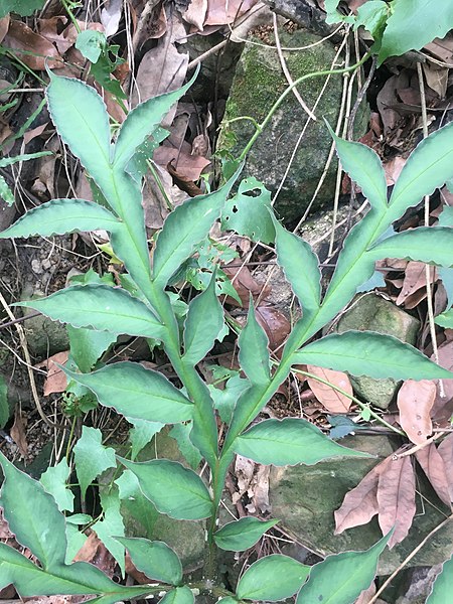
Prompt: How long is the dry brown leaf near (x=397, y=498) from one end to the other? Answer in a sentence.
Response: I'd say 3.3 inches.

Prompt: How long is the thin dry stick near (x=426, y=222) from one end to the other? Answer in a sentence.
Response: I'd say 12.5 inches.

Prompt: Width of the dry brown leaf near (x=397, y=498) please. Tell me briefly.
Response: Somewhere near 1.3 inches.

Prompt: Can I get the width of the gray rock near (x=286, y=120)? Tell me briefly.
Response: About 5.7 inches, judging by the image.

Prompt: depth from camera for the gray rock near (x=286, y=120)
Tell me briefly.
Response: Roughly 33.8 inches.

